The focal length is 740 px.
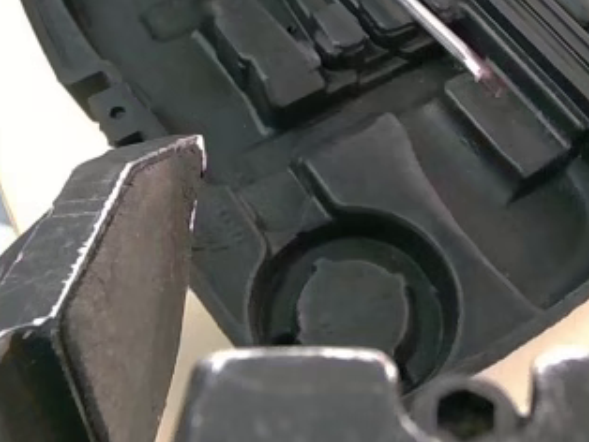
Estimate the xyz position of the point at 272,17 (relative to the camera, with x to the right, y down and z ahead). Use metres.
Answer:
(-0.007, -0.073, 0.265)

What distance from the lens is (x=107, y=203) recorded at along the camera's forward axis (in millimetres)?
74

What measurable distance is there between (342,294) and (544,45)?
10.9 centimetres

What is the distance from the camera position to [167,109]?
257mm

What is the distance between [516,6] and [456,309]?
11.5 cm

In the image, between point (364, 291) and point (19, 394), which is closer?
point (19, 394)

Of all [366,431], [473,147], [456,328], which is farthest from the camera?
[473,147]

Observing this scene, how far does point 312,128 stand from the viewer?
0.250m

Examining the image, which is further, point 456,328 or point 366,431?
point 456,328

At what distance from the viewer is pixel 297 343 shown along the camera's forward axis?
210mm

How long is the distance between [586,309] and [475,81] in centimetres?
8.3

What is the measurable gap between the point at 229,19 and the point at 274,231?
7.8 centimetres

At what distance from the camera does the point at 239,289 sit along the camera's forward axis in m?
0.210

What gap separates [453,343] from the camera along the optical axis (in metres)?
0.199

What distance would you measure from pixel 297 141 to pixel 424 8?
0.215 feet

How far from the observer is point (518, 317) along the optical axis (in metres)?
0.201

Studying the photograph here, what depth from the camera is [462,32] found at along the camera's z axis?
258 millimetres

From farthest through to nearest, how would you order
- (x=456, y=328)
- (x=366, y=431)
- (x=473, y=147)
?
(x=473, y=147), (x=456, y=328), (x=366, y=431)

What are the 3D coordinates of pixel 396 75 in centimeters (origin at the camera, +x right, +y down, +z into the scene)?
(3.6, -5.1, 25.7)

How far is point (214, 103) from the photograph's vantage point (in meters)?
0.258

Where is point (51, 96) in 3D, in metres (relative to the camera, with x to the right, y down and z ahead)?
(-0.083, -0.044, 0.265)

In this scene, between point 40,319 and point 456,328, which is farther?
point 456,328
